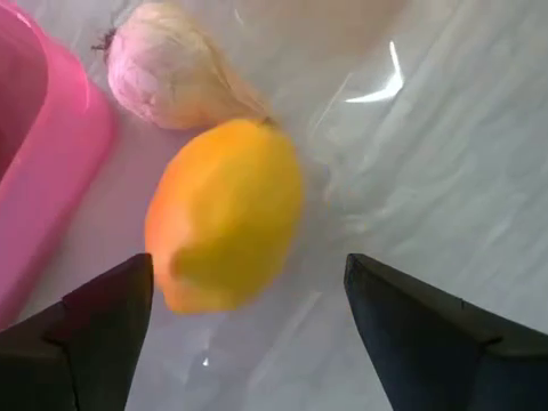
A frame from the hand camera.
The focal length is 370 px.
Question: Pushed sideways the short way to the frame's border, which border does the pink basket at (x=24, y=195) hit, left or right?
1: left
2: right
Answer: 1

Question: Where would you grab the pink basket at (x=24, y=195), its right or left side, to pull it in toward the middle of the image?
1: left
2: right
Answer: 2

